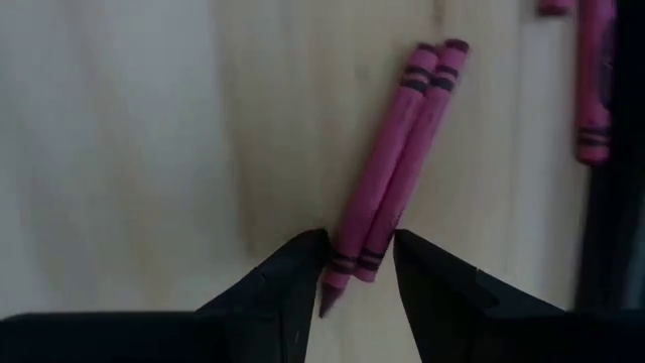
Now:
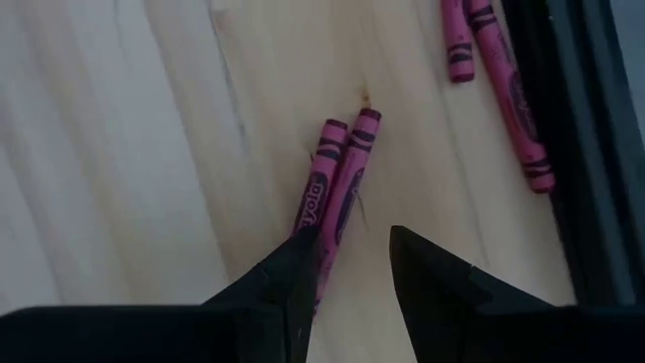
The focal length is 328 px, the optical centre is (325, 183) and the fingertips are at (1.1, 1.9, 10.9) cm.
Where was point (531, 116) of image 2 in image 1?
[611, 76]
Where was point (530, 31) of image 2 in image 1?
out of view
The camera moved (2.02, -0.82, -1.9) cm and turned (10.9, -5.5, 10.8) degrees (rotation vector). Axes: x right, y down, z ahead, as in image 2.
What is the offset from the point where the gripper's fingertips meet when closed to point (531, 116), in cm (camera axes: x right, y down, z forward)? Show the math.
In image 1: (611, 76)
Lens distortion: small
With the camera's turn undone = (611, 76) rotated by (-10.9, 5.5, -10.8) degrees = (630, 80)
Parallax in x = 630 - 531 = 99 px
Pixels from centre = 630 - 325 = 305 px
Depth = (focal length × move right - pixels from centre × move ahead) / parallax = (328 × 2.02 - 305 × (-1.9)) / 99 = (662.56 - (-579.5)) / 99 = 1242.06 / 99 = 12.5 cm
Right of the camera ≈ 8.0 cm
Down from the camera ≈ -2.6 cm
Offset = (right, down, depth) - fingertips = (8.0, -2.6, 12.5) - (1.1, 1.9, 10.9) = (6.9, -4.5, 1.6) cm
Between the fingers? no
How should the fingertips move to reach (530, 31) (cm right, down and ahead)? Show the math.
In image 1: out of view, so can't triangulate
Depth by eye ≈ 12.2 cm
Right of the camera = (x - centre x) × depth / focal length = (530 - 325) × 12.2 / 328 = 7.6 cm
Down from the camera = (y - centre y) × depth / focal length = (31 - 183) × 12.2 / 328 = -5.7 cm
Offset = (right, down, depth) - fingertips = (7.6, -5.7, 12.2) - (1.1, 1.9, 10.9) = (6.5, -7.6, 1.3) cm
Between the fingers? no
